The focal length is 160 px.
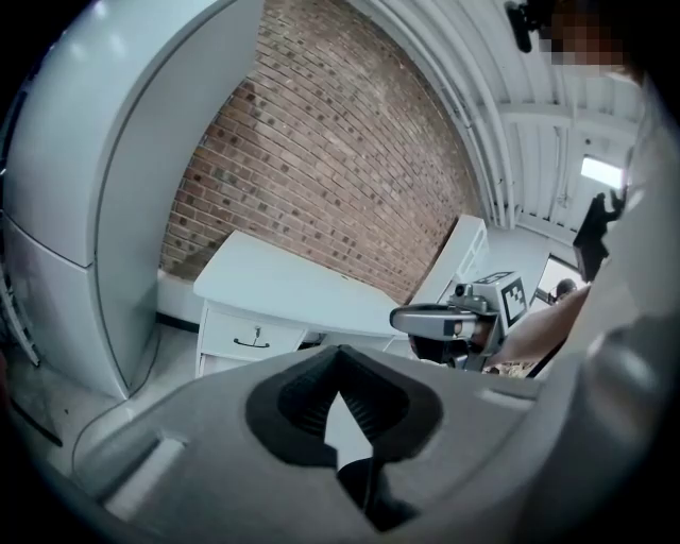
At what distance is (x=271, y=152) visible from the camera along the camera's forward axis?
0.677 m

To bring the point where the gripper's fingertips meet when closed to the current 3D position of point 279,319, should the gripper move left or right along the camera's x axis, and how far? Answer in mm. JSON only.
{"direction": "left", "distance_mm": 192}

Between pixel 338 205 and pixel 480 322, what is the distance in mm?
958

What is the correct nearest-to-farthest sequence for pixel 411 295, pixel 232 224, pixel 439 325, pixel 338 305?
pixel 439 325 → pixel 338 305 → pixel 232 224 → pixel 411 295

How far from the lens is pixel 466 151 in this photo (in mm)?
1304

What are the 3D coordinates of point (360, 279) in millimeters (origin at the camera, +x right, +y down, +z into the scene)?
(171, 85, 1328)

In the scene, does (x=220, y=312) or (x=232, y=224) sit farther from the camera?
(x=232, y=224)

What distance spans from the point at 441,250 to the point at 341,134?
5.411ft

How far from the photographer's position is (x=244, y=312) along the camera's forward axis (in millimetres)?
401

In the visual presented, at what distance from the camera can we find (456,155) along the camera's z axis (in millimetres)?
1254

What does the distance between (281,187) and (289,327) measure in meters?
0.710

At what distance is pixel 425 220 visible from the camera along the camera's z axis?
140.5 cm

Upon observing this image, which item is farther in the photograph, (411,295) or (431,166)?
(411,295)

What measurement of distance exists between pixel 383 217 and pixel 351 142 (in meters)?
0.565

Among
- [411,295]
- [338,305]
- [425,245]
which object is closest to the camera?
[338,305]

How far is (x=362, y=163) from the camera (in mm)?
911

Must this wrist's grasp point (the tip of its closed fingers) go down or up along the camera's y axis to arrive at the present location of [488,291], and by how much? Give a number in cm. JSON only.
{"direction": "up", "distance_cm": 2.6}

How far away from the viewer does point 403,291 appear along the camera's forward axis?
5.605ft

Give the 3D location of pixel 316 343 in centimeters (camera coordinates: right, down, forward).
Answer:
(-20.5, 63.1, 128.6)

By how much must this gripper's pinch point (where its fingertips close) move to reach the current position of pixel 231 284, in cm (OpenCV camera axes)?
(-28.8, -1.6, 25.5)

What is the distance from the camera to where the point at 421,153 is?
1.064 meters

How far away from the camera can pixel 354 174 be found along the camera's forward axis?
0.924 metres

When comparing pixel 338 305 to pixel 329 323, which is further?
pixel 338 305

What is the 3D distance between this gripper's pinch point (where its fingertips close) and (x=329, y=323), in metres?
0.386

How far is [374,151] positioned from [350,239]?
2.051ft

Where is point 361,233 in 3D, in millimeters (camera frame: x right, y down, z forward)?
(156, -265, 1138)

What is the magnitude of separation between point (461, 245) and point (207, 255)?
2.199 m
